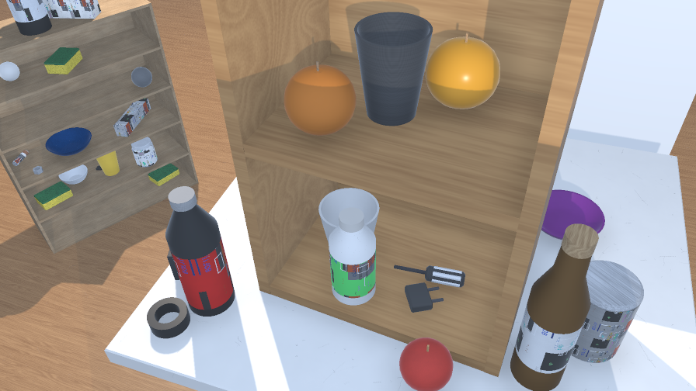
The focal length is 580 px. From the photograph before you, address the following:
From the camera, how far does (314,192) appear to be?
0.84 metres

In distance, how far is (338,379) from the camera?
0.69m

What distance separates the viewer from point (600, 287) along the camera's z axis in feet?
2.12

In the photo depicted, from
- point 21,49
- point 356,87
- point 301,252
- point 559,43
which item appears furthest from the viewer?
point 21,49

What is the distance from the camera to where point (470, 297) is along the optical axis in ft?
2.48

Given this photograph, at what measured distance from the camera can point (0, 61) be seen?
1.79m

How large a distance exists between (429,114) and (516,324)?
300mm

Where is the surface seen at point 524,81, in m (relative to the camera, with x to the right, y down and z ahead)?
(0.207, -0.134, 0.676)

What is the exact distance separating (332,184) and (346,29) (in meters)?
0.26

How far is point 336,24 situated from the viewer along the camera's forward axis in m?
0.74

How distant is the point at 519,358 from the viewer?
0.66 metres

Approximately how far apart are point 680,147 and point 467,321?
2.08 metres

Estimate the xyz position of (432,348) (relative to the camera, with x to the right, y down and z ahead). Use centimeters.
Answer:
(9.6, 17.4, 65.5)

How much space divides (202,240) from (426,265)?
1.010 ft

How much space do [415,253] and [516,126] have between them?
0.853 ft

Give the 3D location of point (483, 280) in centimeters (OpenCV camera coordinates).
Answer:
(18.2, 11.4, 77.7)

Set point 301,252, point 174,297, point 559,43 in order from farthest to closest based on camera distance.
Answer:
point 301,252, point 174,297, point 559,43

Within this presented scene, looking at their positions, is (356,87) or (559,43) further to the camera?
(356,87)

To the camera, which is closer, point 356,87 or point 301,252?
point 356,87

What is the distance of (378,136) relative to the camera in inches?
24.57

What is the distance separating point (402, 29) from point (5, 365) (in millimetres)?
1655

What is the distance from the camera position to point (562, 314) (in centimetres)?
57.9
